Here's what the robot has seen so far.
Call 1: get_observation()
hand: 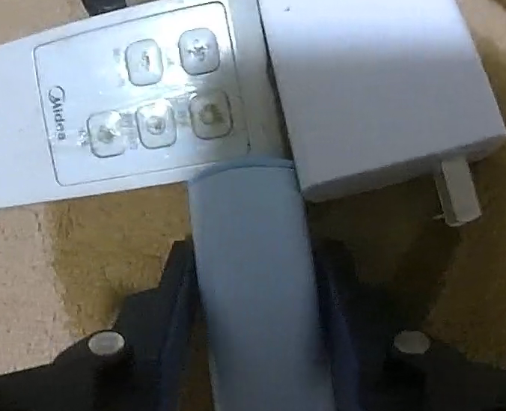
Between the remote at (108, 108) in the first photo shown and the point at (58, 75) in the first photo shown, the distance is 19 millimetres.
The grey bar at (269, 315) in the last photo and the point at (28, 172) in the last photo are 76 millimetres apart.
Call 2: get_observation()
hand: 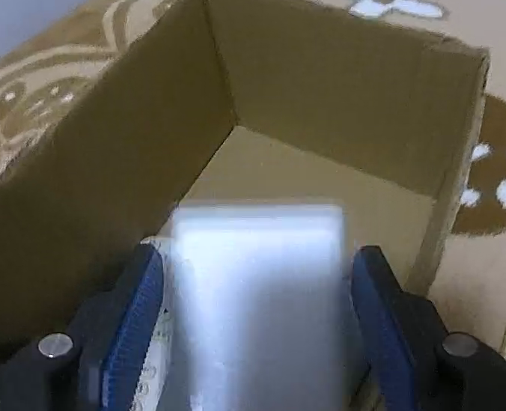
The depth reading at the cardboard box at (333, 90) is 221 millimetres.
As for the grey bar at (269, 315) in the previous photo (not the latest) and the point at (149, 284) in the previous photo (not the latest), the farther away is the point at (149, 284) in the previous photo (not the latest).
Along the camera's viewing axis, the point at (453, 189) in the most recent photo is 136 millimetres out.
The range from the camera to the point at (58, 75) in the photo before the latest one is 113 millimetres.
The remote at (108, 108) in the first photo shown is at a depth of 111 millimetres.
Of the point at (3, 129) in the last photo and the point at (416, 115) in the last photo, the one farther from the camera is the point at (3, 129) in the last photo.
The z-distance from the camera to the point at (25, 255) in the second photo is 177 millimetres.
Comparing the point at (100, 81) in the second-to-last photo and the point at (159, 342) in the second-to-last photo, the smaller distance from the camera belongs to the point at (159, 342) in the second-to-last photo.
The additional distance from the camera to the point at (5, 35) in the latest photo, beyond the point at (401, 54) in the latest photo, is 862 millimetres.
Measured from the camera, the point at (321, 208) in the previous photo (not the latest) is 120 millimetres away.
